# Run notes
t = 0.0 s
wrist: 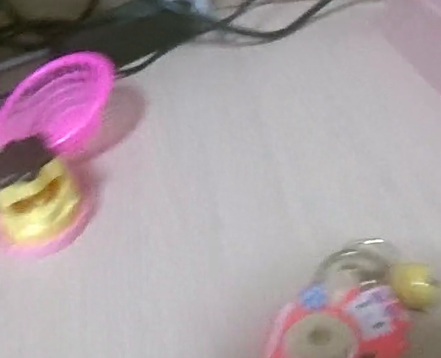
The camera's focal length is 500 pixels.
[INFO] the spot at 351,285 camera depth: 168 mm
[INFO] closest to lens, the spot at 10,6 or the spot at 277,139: the spot at 277,139
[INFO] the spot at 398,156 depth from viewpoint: 259 mm
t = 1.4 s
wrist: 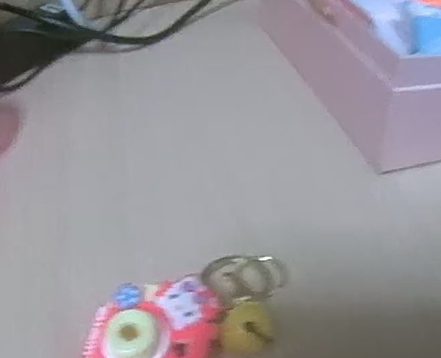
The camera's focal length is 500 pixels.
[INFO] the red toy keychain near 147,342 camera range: 162 mm
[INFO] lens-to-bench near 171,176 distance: 264 mm
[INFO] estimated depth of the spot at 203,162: 270 mm
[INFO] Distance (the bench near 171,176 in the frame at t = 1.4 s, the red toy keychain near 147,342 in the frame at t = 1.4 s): 116 mm
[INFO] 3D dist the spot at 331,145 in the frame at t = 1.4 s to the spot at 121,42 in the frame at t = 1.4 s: 192 mm
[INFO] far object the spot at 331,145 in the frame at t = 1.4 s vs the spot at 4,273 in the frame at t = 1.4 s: the spot at 331,145 in the frame at t = 1.4 s
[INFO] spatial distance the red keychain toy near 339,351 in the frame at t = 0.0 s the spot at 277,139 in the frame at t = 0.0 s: 158 mm
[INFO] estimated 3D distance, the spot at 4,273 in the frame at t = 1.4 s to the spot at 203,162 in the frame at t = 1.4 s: 118 mm
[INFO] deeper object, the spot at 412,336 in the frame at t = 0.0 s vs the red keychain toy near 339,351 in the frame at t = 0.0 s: the spot at 412,336 in the frame at t = 0.0 s
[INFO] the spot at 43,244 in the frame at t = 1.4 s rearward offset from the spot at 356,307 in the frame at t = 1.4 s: 44 mm
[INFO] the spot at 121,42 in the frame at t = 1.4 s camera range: 373 mm
